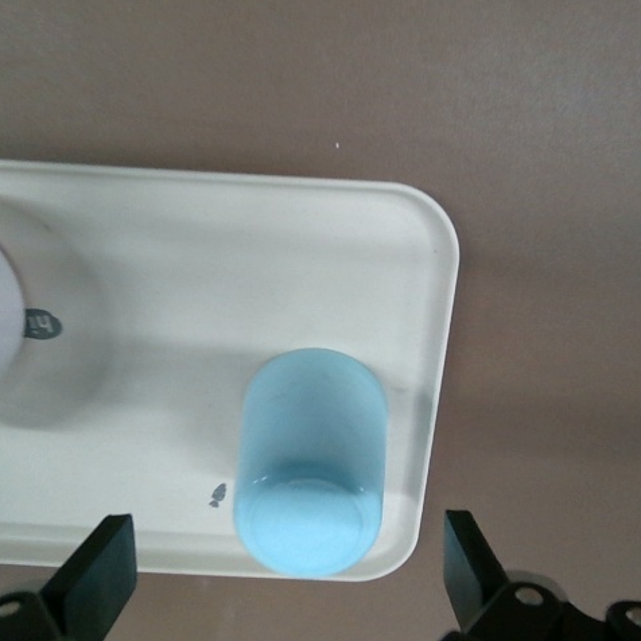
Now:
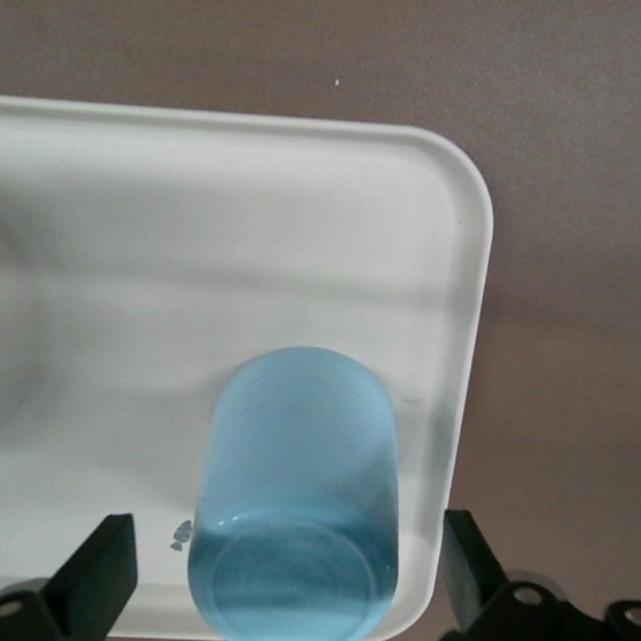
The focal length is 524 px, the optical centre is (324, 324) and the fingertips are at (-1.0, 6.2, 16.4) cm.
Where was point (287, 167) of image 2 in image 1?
[298, 212]
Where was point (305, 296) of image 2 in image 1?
[313, 309]
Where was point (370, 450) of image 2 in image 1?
[362, 428]
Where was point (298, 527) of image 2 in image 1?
[311, 484]
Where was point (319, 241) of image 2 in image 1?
[324, 267]
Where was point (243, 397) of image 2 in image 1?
[266, 389]
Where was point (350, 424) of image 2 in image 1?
[348, 409]
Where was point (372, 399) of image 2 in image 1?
[366, 389]
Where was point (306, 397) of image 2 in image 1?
[315, 389]
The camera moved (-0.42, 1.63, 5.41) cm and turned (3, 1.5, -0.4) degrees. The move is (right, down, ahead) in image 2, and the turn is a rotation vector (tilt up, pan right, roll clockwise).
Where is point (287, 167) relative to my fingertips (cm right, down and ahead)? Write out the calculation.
Match in image 1: (298, 212)
Lens distortion: small
Corrected for the turn = (298, 212) rotated by (-3, -1.5, 0.4) degrees = (285, 240)
Parallax in y = 240 - 167 = 73 px
Pixels from centre = 240 - 324 = -84 px
Depth = (focal length × move down - pixels from centre × move ahead) / parallax = (524 × 1.63 - (-84) × 5.41) / 73 = (854.12 - (-454.44)) / 73 = 1308.56 / 73 = 17.9 cm
Right of the camera = (x - centre x) × depth / focal length = (287 - 324) × 17.9 / 524 = -1.3 cm
Down from the camera = (y - centre y) × depth / focal length = (167 - 324) × 17.9 / 524 = -5.4 cm
From the fingertips = (right, down, depth) - fingertips = (-1.3, -5.4, 17.9) - (-1.0, 6.2, 16.4) = (-0.3, -11.6, 1.5) cm
Would the fingertips close on that exact spot? no
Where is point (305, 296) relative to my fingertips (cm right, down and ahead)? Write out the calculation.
Match in image 1: (313, 309)
Lens distortion: small
Corrected for the turn = (313, 309) rotated by (-3, -1.5, 0.4) degrees = (299, 336)
Parallax in y = 336 - 296 = 40 px
Pixels from centre = 336 - 324 = 12 px
Depth = (focal length × move down - pixels from centre × move ahead) / parallax = (524 × 1.63 - 12 × 5.41) / 40 = (854.12 - 64.92) / 40 = 789.2 / 40 = 19.7 cm
Right of the camera = (x - centre x) × depth / focal length = (305 - 324) × 19.7 / 524 = -0.7 cm
Down from the camera = (y - centre y) × depth / focal length = (296 - 324) × 19.7 / 524 = -1.1 cm
From the fingertips = (right, down, depth) - fingertips = (-0.7, -1.1, 19.7) - (-1.0, 6.2, 16.4) = (0.3, -7.3, 3.3) cm
Would the fingertips close on that exact spot? no
